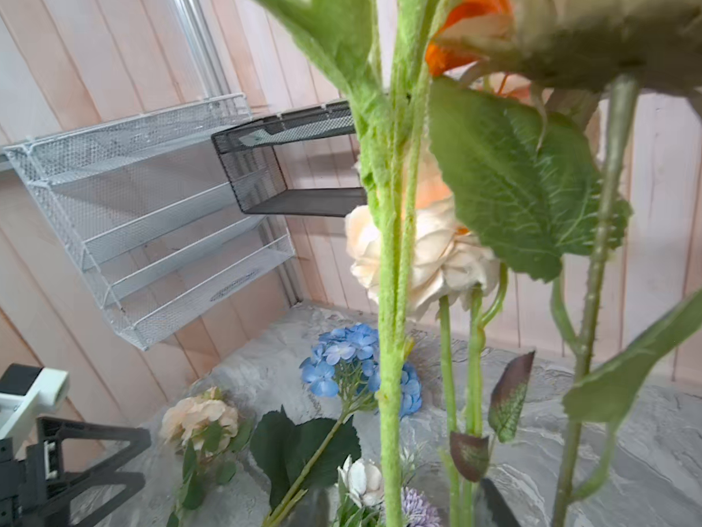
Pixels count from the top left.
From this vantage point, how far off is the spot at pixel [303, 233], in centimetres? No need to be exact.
88cm.
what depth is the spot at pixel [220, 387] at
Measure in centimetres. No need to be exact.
74cm.
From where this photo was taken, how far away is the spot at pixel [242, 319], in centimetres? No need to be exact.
92cm.
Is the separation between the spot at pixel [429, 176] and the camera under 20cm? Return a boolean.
True
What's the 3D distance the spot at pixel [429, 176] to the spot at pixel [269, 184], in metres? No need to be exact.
0.68m.
